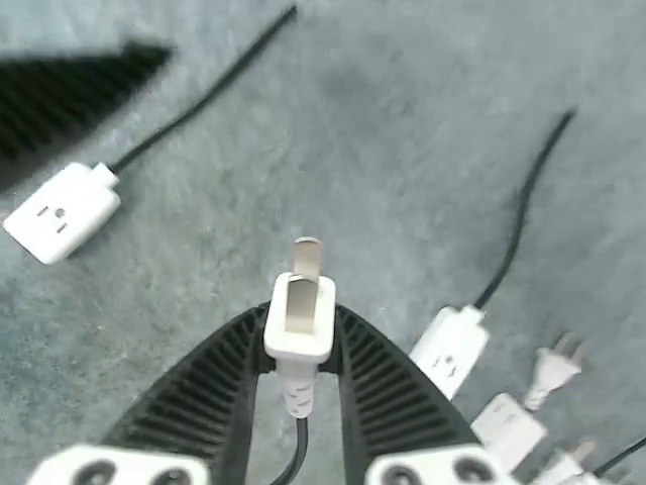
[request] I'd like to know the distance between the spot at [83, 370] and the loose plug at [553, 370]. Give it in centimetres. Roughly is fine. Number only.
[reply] 28
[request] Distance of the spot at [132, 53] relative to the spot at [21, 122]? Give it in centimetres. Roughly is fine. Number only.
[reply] 7
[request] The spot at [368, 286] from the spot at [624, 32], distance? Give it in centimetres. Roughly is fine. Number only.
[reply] 22
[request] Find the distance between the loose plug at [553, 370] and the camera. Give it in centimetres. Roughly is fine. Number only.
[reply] 28
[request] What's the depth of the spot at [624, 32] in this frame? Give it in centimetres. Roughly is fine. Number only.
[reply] 27
